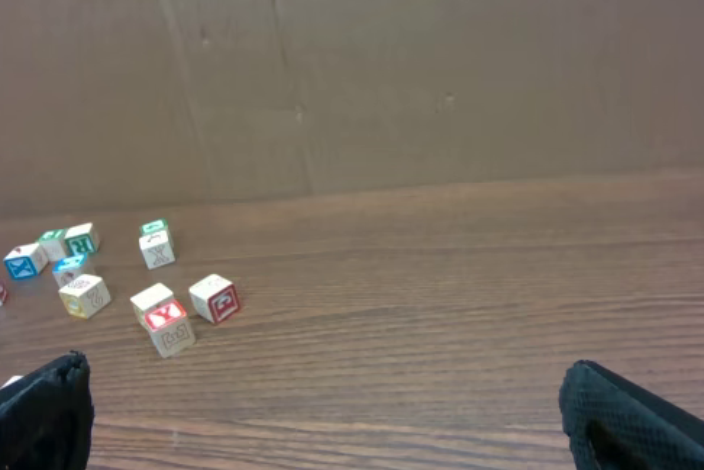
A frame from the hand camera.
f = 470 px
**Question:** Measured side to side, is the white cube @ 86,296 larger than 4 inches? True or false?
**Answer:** False

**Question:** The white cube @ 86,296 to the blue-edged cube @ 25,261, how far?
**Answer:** Approximately 6.2 inches

